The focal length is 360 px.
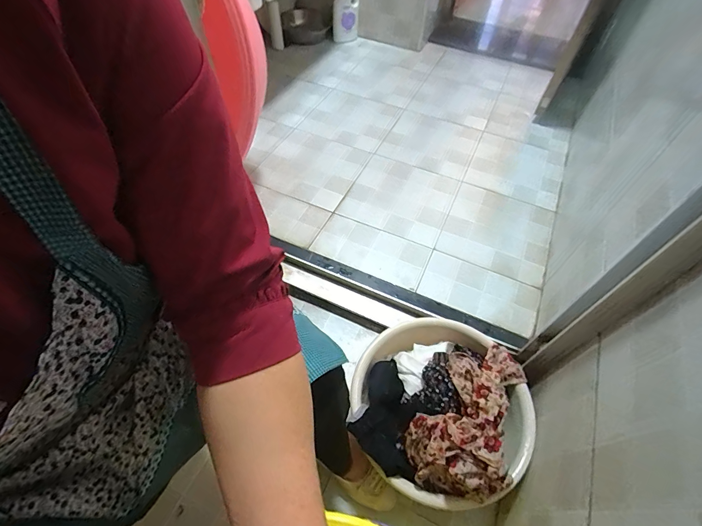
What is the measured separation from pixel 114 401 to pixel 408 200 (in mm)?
901

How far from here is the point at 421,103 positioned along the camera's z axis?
1.406 meters

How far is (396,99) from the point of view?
1.403 m

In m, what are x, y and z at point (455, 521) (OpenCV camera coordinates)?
(0.186, 0.462, 0.638)

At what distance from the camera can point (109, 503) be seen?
0.352 m

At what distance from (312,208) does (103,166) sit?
34.28 inches

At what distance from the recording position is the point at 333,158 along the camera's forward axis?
3.957 ft

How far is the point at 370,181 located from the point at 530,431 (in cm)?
78.3

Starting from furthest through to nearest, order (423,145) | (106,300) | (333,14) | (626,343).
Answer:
(333,14) > (423,145) > (626,343) > (106,300)

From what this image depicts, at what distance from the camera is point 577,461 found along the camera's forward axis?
46.8 cm

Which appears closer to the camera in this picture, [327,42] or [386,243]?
[386,243]

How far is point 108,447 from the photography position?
34.0 cm

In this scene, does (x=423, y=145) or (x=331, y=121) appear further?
(x=331, y=121)

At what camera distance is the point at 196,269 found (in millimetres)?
240

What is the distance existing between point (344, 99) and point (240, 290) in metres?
1.379

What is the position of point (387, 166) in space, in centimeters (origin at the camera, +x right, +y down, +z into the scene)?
(11.9, -31.6, 116.9)

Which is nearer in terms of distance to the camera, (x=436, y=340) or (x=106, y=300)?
(x=106, y=300)

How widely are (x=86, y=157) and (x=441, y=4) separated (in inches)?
93.35

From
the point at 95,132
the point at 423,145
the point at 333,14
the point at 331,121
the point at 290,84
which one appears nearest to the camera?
the point at 95,132

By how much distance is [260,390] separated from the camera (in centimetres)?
25.0

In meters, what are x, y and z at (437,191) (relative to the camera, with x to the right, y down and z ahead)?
(0.271, -0.225, 1.116)

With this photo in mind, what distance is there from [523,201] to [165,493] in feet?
3.788

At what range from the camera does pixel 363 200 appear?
106.6 centimetres
